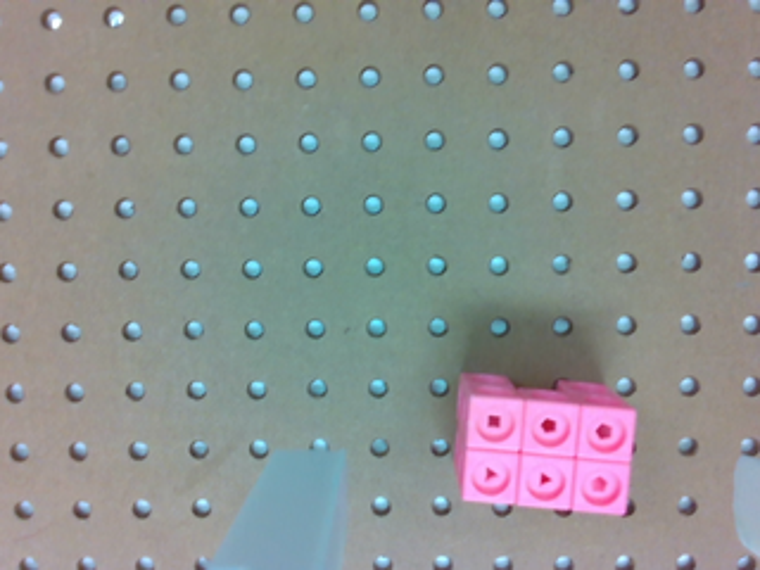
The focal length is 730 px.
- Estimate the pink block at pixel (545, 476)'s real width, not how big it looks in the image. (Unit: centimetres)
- 1.7 centimetres.
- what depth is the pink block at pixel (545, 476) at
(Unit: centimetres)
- 25.5 centimetres.
